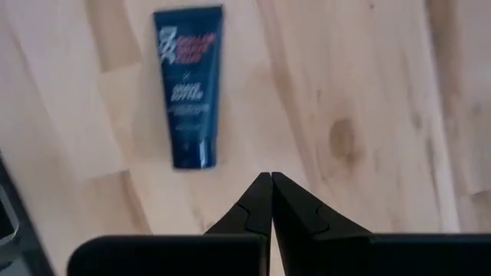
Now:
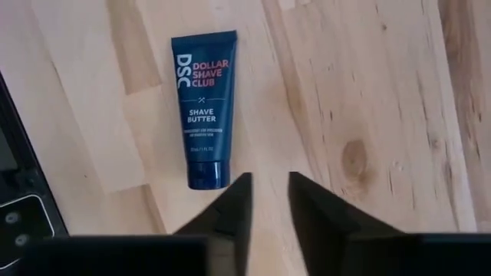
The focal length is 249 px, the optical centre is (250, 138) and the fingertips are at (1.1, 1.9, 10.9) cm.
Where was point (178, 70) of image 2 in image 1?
[160, 45]
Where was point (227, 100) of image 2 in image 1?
[213, 76]
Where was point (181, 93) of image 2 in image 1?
[164, 68]
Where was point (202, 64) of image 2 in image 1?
[186, 39]
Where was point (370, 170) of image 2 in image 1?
[357, 150]
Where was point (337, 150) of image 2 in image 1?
[326, 129]
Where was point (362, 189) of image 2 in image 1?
[349, 169]
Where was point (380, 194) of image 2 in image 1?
[367, 173]
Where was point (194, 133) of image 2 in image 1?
[179, 111]
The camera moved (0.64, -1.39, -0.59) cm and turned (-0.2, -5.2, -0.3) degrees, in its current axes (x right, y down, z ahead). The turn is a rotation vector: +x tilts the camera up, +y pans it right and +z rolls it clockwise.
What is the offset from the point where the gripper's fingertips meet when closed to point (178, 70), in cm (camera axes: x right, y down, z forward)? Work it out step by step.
Same point in image 1: (160, 45)
Lens distortion: small
With the camera's turn undone = (160, 45) rotated by (0.2, 5.2, 0.3) degrees = (185, 46)
Parallax in y = 46 - 70 = -24 px
Pixels from centre = 46 - 138 = -92 px
Depth = (focal length × move down - pixels from centre × move ahead) / parallax = (249 × (-1.39) - (-92) × (-0.59)) / (-24) = (-346.11 - 54.28) / (-24) = -400.39 / (-24) = 16.7 cm
Right of the camera = (x - centre x) × depth / focal length = (178 - 250) × 16.7 / 249 = -4.8 cm
Down from the camera = (y - centre y) × depth / focal length = (70 - 138) × 16.7 / 249 = -4.6 cm
From the fingertips = (right, down, depth) - fingertips = (-4.8, -4.6, 16.7) - (1.1, 1.9, 10.9) = (-5.9, -6.5, 5.8) cm
If I closed now, would that point be between the fingertips? no
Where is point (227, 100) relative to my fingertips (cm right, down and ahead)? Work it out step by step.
Same point in image 1: (213, 76)
Lens distortion: small
With the camera's turn undone = (213, 76) rotated by (0.2, 5.2, 0.3) degrees = (236, 76)
Parallax in y = 76 - 100 = -24 px
Pixels from centre = 76 - 138 = -62 px
Depth = (focal length × move down - pixels from centre × move ahead) / parallax = (249 × (-1.39) - (-62) × (-0.59)) / (-24) = (-346.11 - 36.58) / (-24) = -382.69 / (-24) = 15.9 cm
Right of the camera = (x - centre x) × depth / focal length = (227 - 250) × 15.9 / 249 = -1.5 cm
Down from the camera = (y - centre y) × depth / focal length = (100 - 138) × 15.9 / 249 = -2.4 cm
From the fingertips = (right, down, depth) - fingertips = (-1.5, -2.4, 15.9) - (1.1, 1.9, 10.9) = (-2.6, -4.3, 5.0) cm
If I closed now, would that point be between the fingertips? no
